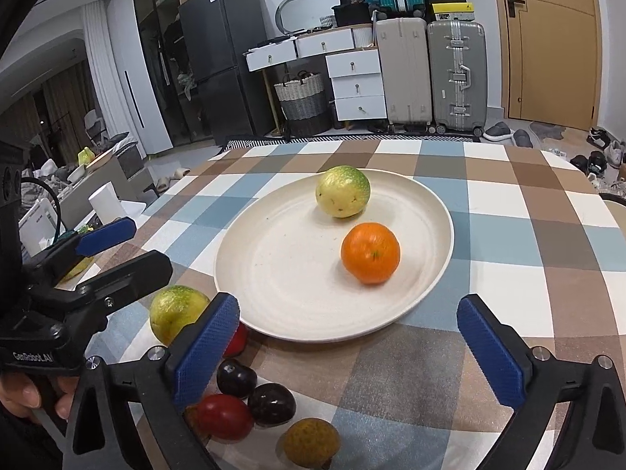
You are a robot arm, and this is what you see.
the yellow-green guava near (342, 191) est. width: 55 millimeters.
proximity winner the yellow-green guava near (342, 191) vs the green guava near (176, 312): The green guava.
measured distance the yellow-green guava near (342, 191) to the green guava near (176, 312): 184 millimeters.
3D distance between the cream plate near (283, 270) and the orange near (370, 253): 87 millimeters.
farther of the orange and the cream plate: The cream plate.
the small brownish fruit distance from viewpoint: 98 millimeters.
